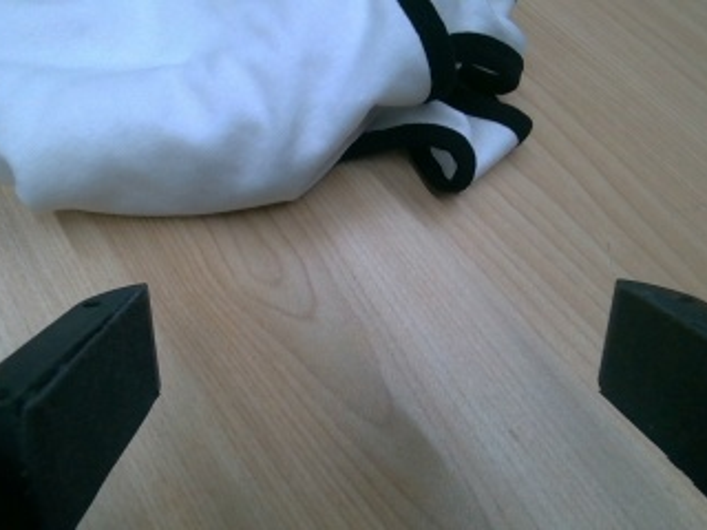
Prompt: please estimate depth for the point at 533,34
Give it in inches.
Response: 9 in

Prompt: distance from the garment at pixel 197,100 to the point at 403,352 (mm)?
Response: 89 mm

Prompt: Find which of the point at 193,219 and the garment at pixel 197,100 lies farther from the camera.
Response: the point at 193,219

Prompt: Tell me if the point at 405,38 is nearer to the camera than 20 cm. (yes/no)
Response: yes

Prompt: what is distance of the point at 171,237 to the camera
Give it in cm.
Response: 14 cm

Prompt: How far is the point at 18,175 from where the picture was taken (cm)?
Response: 11 cm

